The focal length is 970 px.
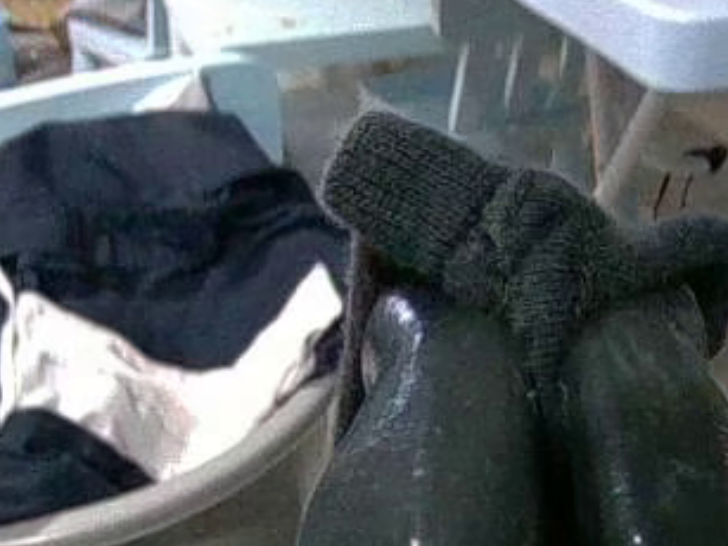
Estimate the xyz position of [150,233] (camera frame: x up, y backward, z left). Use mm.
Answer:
(24, -598, 128)

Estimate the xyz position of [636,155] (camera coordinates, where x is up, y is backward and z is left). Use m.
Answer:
(0.113, -0.900, -0.261)

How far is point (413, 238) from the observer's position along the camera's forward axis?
8.5 centimetres

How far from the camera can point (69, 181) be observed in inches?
23.67

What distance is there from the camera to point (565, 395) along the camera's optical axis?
0.243ft

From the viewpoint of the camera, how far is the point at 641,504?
0.061 meters

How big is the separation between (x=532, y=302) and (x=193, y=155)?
0.554 metres

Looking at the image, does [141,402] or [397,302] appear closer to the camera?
[397,302]

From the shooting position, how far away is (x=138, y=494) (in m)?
0.423

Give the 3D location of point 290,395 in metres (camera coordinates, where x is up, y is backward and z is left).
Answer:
(-0.059, -0.478, 0.035)

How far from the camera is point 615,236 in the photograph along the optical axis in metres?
0.083

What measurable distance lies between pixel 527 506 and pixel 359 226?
35 millimetres

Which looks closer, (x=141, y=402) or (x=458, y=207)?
(x=458, y=207)

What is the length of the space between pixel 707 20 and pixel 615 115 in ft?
1.701

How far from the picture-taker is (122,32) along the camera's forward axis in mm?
1774

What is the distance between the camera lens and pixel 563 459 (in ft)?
0.234

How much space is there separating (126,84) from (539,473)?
25.83 inches

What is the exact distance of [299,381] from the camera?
1.571 feet

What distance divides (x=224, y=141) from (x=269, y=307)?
130 mm
